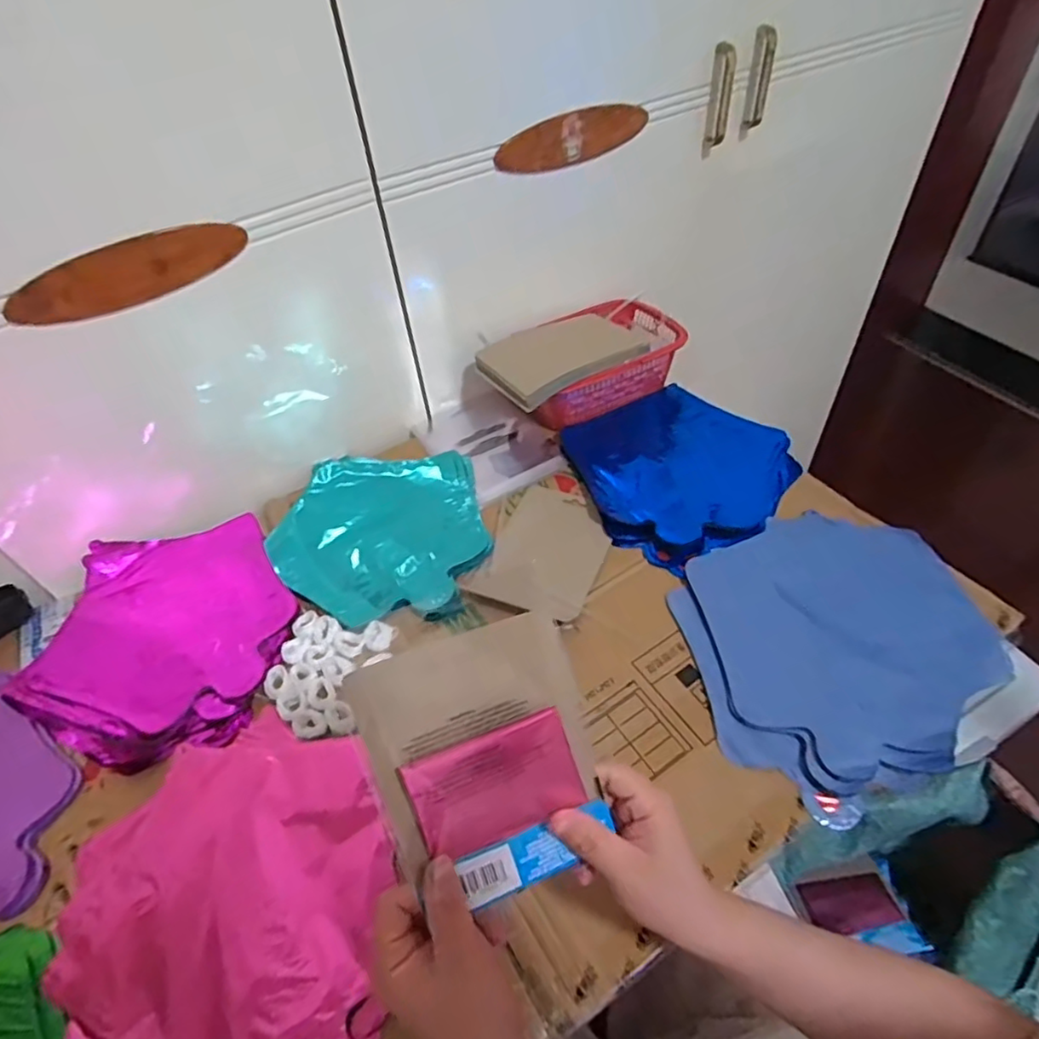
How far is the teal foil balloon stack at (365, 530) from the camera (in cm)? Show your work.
Opposite edges: (264, 543), (493, 543)
Real size ≈ 24.0 cm
Size in the image = 493 - 264 = 229 px
Focal length ≈ 620 px
Depth = focal length × real size / size in the image = 620 × 24.0 / 229 = 65.0 cm
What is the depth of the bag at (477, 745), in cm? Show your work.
Opposite edges: (435, 638), (521, 891)
Real size ≈ 14.6 cm
Size in the image = √((521 - 435)² + (891 - 638)²) = 267 px
Depth = focal length × real size / size in the image = 620 × 14.6 / 267 = 33.9 cm
